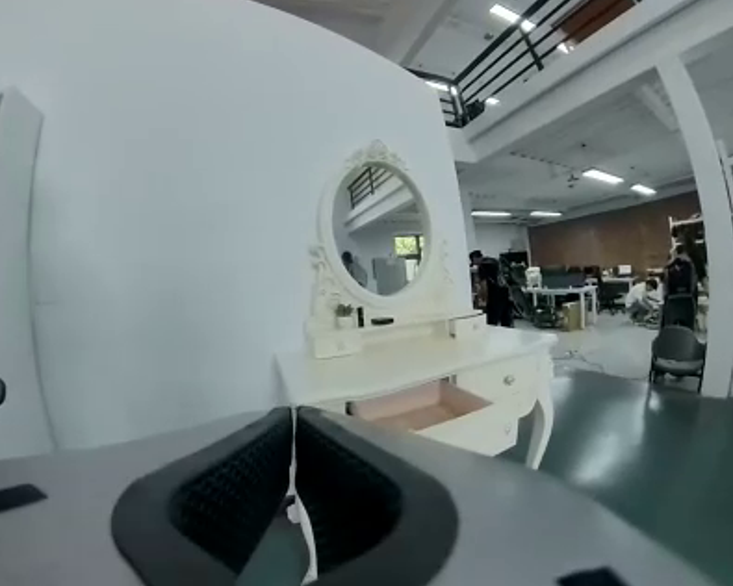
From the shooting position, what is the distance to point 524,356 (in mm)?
934

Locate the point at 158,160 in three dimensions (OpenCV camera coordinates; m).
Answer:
(-0.790, -0.519, 0.815)

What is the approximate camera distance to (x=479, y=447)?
1.911ft

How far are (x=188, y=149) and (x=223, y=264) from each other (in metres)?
0.500

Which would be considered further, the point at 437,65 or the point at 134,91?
the point at 437,65

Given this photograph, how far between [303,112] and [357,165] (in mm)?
353

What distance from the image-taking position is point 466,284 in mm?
1388

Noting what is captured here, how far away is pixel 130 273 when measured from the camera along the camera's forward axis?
79.1cm

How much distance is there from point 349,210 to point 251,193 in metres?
0.441

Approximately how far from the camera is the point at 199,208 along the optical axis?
89.5 centimetres

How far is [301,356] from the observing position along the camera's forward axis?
998mm

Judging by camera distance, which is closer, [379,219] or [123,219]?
[123,219]

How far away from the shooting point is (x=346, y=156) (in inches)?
45.04

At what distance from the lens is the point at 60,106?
58.4 cm

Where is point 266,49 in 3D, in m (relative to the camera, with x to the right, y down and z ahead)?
(-0.415, -1.159, 0.979)

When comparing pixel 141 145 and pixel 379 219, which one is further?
pixel 379 219

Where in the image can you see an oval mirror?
[375,223]

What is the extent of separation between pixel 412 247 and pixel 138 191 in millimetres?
1221
